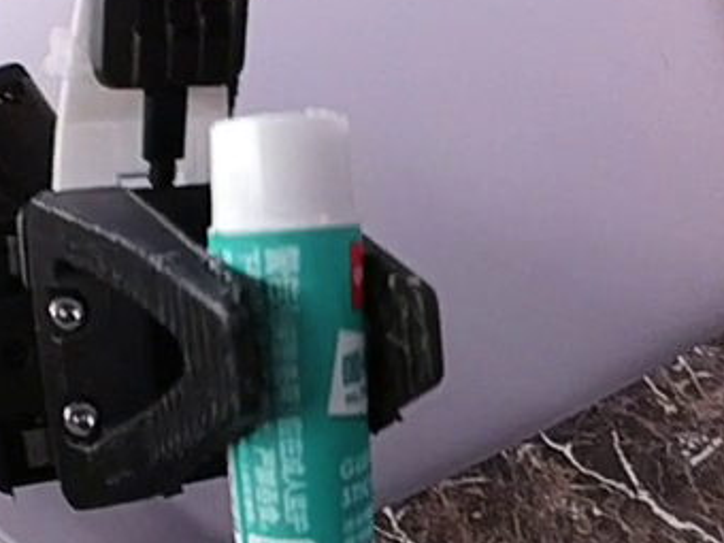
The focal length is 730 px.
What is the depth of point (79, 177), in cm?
17.2
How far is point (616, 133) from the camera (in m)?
0.630
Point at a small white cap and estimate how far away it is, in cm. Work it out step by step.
Position in the image: (280, 167)
Opposite edges: (212, 177), (349, 166)
Span in pixels = sqrt((349 - 212)**2 + (177 - 166)**2) = 137 px
Real span ~ 2.0 cm
Depth = focal length * real span / span in pixels = 730 * 2.0 / 137 = 10.7 cm
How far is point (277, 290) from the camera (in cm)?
10.0
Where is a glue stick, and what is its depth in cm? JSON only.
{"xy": [284, 214], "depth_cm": 9.9}
